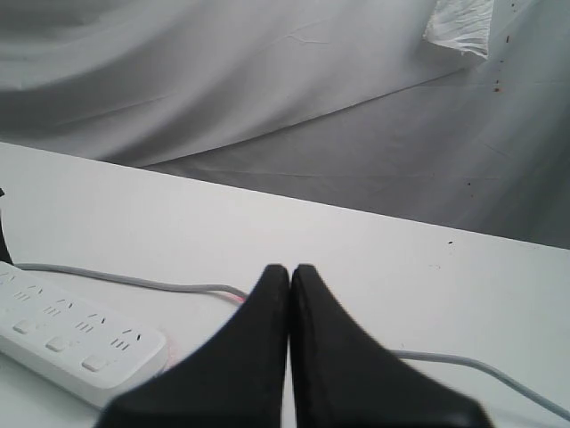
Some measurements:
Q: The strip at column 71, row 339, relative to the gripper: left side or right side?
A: Left
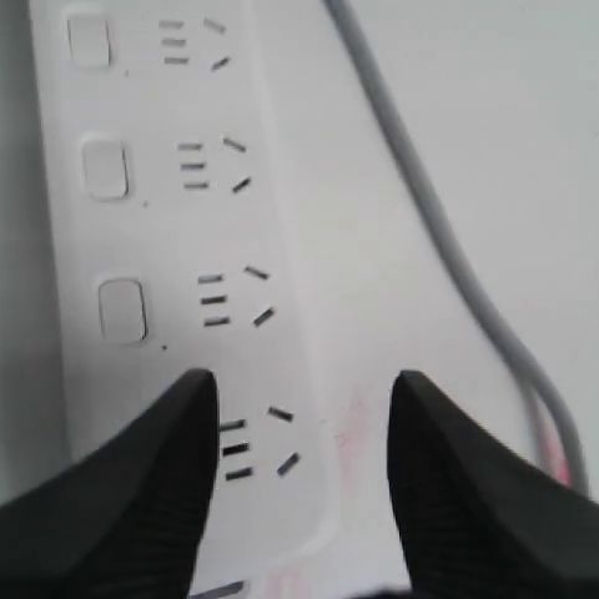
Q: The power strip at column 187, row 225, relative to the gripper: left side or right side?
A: Left
